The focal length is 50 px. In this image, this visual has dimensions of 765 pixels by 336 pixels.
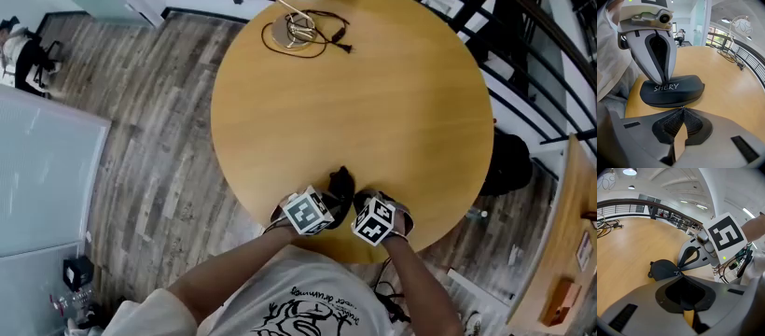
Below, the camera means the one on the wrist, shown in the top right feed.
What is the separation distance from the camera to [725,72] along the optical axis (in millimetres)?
195

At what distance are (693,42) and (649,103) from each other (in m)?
2.820

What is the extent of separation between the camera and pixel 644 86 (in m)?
0.101

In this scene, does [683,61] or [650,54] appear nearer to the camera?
[650,54]

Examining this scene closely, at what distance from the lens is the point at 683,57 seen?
272mm

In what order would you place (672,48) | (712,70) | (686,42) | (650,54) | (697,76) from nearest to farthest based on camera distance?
(650,54) < (672,48) < (697,76) < (712,70) < (686,42)

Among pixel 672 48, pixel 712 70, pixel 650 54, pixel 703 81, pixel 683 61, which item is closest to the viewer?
pixel 650 54

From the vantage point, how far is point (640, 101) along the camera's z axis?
13.9cm

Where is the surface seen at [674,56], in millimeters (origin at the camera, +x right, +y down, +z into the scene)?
(-13, -56, 94)

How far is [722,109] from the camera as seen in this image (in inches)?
4.30

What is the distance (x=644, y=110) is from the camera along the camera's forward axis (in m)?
0.122

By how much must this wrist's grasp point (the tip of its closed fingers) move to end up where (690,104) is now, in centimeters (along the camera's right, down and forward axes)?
(2.5, 0.4, 2.1)

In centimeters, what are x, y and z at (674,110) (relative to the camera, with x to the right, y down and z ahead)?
(-1.4, 5.5, 9.5)

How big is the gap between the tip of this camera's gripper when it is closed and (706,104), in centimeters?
7.4

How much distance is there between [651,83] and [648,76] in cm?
3.7

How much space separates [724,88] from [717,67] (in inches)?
4.86

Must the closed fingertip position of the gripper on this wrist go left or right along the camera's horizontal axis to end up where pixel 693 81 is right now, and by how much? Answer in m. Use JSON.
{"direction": "right", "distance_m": 0.027}

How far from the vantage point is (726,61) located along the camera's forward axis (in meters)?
0.263

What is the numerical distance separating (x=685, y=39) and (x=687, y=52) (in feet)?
12.544

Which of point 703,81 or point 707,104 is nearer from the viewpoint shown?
point 707,104

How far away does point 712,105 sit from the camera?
0.119m

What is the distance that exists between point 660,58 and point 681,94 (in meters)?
0.081

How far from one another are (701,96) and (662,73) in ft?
0.402

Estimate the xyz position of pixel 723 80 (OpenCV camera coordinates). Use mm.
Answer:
(180, -16, 168)

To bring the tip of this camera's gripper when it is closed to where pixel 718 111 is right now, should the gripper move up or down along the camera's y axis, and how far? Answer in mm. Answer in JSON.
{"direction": "down", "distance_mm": 26}

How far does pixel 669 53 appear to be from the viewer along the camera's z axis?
3.31 inches

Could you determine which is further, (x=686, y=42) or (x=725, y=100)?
(x=686, y=42)
